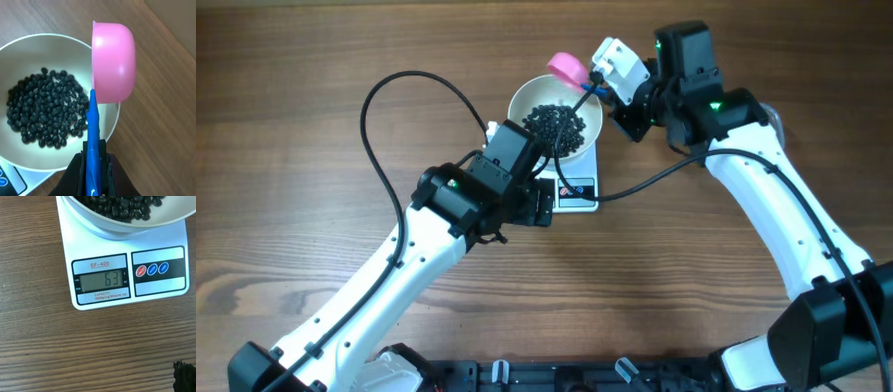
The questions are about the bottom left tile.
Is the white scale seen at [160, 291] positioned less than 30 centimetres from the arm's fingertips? yes
